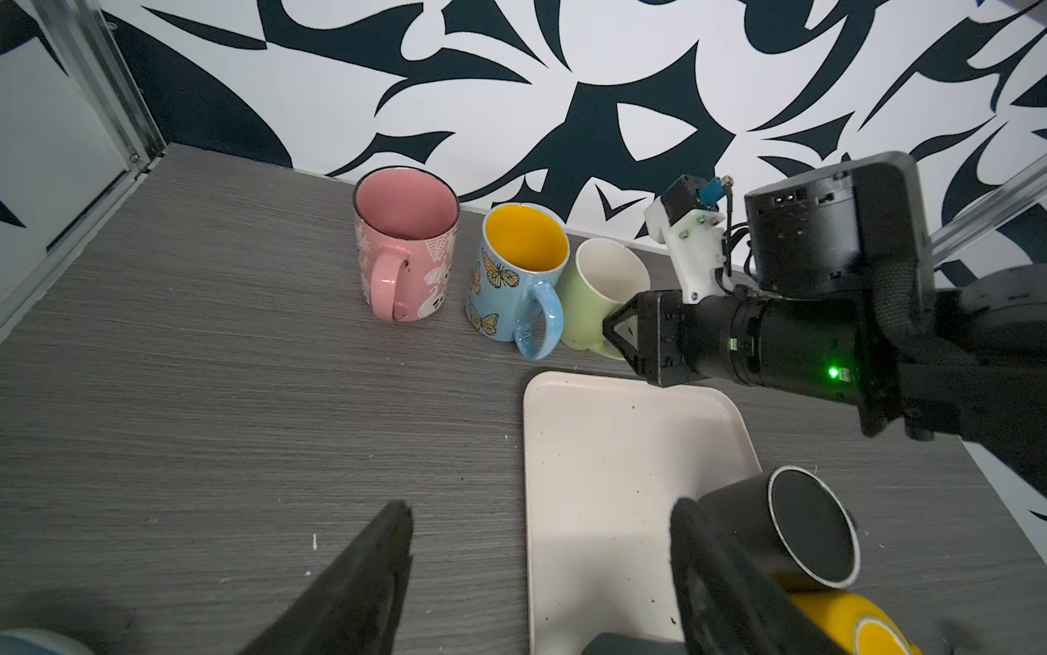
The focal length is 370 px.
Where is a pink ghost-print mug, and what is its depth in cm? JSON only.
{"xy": [405, 203], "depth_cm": 34.9}
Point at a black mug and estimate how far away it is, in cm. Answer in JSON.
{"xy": [787, 519], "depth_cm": 28.1}
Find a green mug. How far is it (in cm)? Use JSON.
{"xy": [605, 276], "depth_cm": 41.3}
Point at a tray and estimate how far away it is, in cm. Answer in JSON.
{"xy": [627, 444], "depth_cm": 38.2}
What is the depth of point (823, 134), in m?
0.504
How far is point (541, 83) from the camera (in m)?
0.432
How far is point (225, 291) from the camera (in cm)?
34.5
